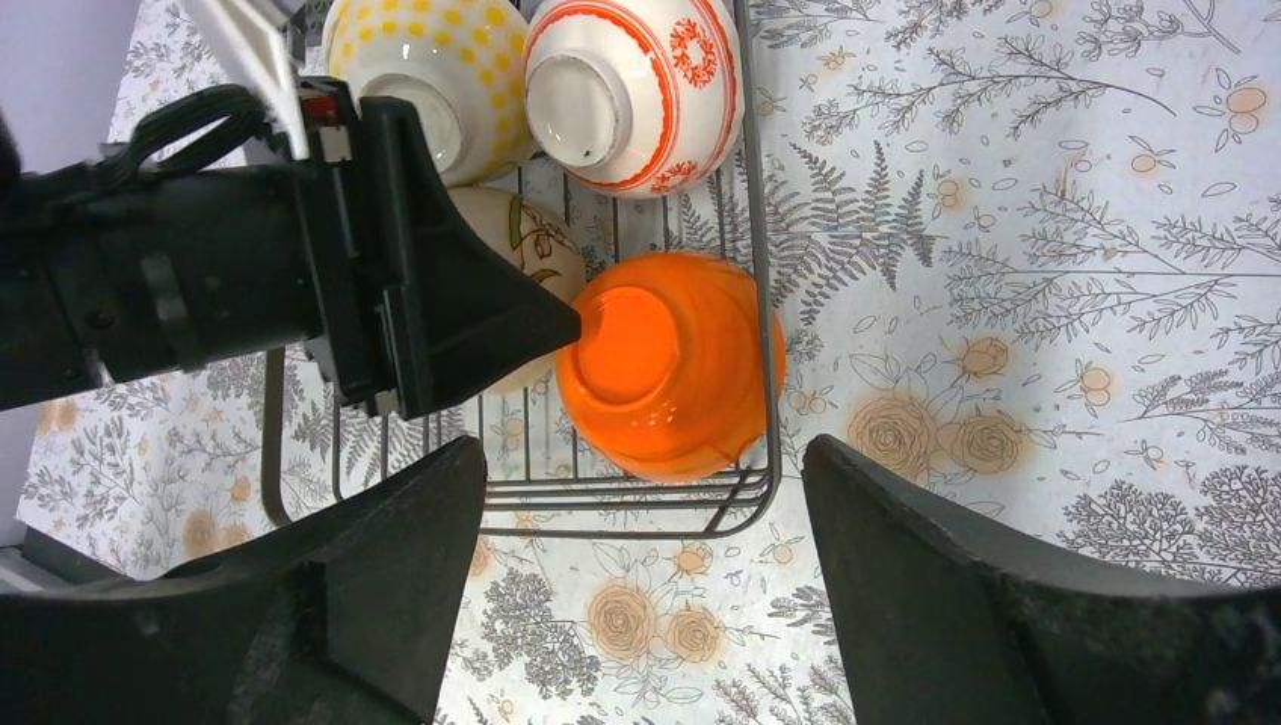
> Along the camera's axes, how far is it from the glossy orange bowl at (660, 378) to the beige bowl at (518, 227) in each of left/right, up/down and forward/back? Answer in inches. Use signs: + is right and down and forward.
[-2.7, -2.9, 2.0]
> Does the glossy orange bowl at (660, 378) have a width above 2 in? (Y/N)
Y
> Relative to the photo, should the dish rack at (562, 497) be pushed down or up so it arrives at the glossy orange bowl at (660, 378)?
up
